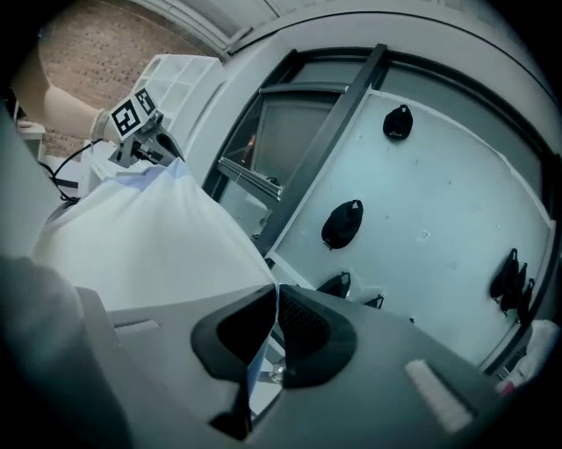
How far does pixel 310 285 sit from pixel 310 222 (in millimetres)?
334

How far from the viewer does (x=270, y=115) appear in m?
1.025

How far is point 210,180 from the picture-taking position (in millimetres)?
1191

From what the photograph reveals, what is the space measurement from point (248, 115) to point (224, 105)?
0.754 feet

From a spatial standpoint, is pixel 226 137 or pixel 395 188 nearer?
pixel 395 188

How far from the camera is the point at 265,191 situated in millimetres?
777

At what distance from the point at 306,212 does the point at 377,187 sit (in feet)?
1.237

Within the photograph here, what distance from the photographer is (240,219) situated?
1195 mm

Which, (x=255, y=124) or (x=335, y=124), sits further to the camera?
(x=255, y=124)

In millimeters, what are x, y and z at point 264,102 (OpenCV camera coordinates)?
(-126, -1120, 1008)

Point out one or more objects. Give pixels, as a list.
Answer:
- garment [148,236]

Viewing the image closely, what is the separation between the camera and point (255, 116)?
105.9cm

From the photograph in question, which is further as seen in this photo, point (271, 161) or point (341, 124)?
point (271, 161)

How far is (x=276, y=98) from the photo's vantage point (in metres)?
0.922

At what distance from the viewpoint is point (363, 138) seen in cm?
56.8

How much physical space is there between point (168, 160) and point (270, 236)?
0.545 meters

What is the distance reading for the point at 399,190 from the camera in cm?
47.0

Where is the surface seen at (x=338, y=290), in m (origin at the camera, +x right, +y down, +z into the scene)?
(0.274, 0.319, 0.533)
